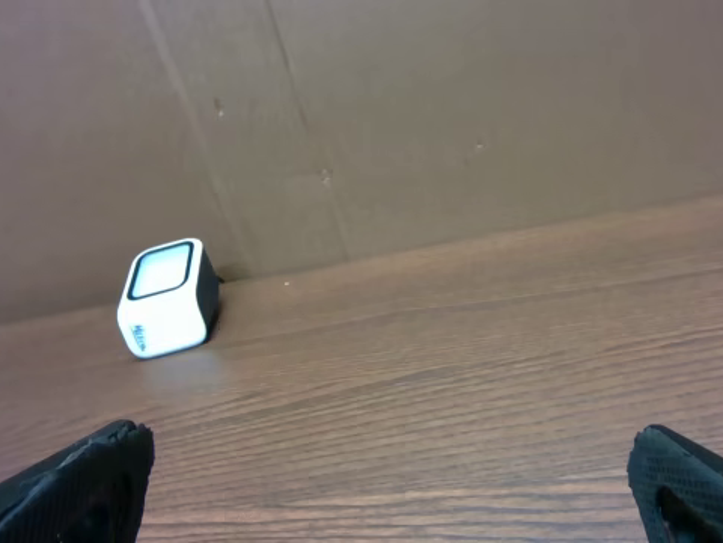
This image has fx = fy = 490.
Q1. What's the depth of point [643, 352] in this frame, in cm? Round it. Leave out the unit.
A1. 35

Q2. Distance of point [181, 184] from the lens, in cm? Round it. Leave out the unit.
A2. 66

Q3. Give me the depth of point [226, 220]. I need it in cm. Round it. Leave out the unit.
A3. 67

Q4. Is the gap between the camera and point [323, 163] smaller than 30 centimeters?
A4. no

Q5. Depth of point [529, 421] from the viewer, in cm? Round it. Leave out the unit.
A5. 33

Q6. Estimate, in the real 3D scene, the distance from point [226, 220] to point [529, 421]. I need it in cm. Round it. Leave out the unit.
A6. 49

